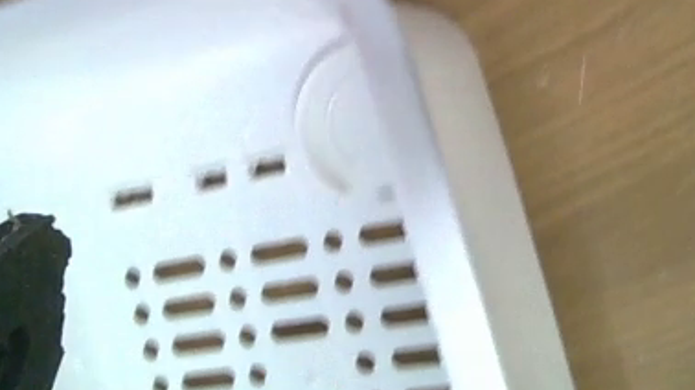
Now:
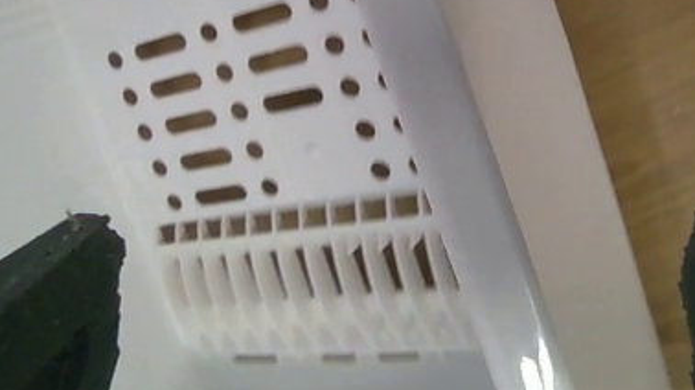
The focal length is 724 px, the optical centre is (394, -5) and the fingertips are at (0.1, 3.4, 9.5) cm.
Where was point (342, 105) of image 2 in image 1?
[346, 338]
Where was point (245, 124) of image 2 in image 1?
[251, 348]
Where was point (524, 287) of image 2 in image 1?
out of view
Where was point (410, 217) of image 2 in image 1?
out of view
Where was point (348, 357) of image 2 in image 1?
out of view
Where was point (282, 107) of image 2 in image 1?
[289, 336]
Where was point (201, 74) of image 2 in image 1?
[215, 298]
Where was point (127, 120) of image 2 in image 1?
[135, 336]
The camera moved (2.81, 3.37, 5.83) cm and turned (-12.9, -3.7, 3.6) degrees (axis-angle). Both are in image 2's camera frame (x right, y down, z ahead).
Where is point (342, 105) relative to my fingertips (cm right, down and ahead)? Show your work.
Same point in image 1: (346, 338)
Lens distortion: small
With the camera's turn undone = (346, 338) rotated by (12.9, 3.7, -3.6) degrees = (410, 155)
Shift in x = 410 - 342 = 68 px
Pixels from centre = 410 - 394 = 16 px
Depth = (focal length * move right - pixels from centre * move ahead) / shift = (724 * 2.81 - 16 * 5.83) / 68 = (2034.44 - 93.28) / 68 = 1941.16 / 68 = 28.5 cm
Right of the camera = (x - centre x) * depth / focal length = (342 - 394) * 28.5 / 724 = -2.0 cm
Down from the camera = (y - centre y) * depth / focal length = (105 - (-5)) * 28.5 / 724 = 4.3 cm
From the fingertips = (right, down, depth) - fingertips = (-2.0, 4.3, 28.5) - (0.1, 3.4, 9.5) = (-2.1, 0.9, 19.0) cm
Between the fingers? no
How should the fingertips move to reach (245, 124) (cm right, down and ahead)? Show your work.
Same point in image 1: (251, 348)
Lens distortion: small
With the camera's turn undone = (251, 348) rotated by (12.9, 3.7, -3.6) degrees = (324, 167)
Shift in x = 324 - 245 = 79 px
Pixels from centre = 324 - 394 = -70 px
Depth = (focal length * move right - pixels from centre * move ahead) / shift = (724 * 2.81 - (-70) * 5.83) / 79 = (2034.44 - (-408.1)) / 79 = 2442.54 / 79 = 30.9 cm
Right of the camera = (x - centre x) * depth / focal length = (245 - 394) * 30.9 / 724 = -6.4 cm
Down from the camera = (y - centre y) * depth / focal length = (124 - (-5)) * 30.9 / 724 = 5.5 cm
From the fingertips = (right, down, depth) - fingertips = (-6.4, 5.5, 30.9) - (0.1, 3.4, 9.5) = (-6.5, 2.1, 21.4) cm
Between the fingers? no
